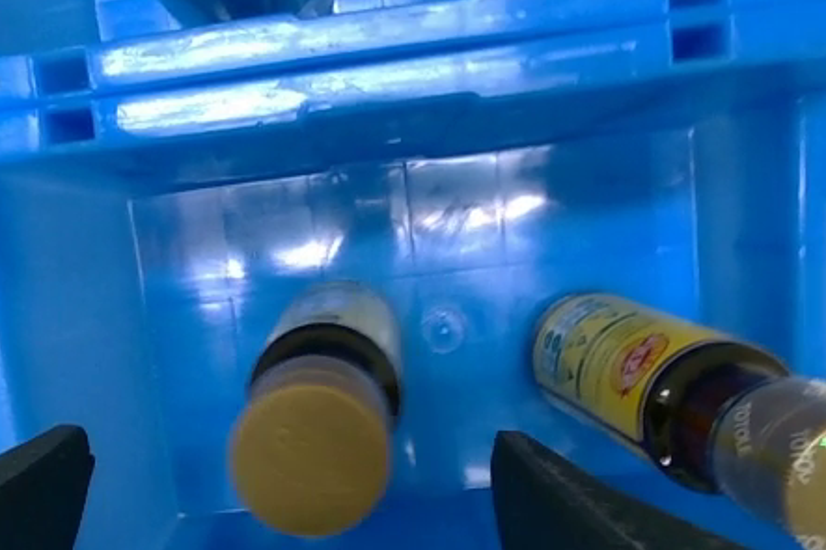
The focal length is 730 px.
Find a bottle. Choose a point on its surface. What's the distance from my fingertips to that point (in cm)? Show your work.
Where the fingertips would meet: at (285, 445), depth ≈ 14.9 cm
Bottle: at (821, 463), depth ≈ 12.0 cm
Forward = object depth − fingertip depth = 12.0 − 14.9 = -2.9 cm
Right of the fingertips ≈ 9.0 cm
Down from the fingertips ≈ 0.0 cm
Straight-line distance = √(forward² + right² + down²) = √((-2.9)² + 9.0² + 0.0²) = 9.5 cm
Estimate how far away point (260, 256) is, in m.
0.270
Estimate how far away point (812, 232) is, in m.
0.210
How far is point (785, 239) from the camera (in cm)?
21.5
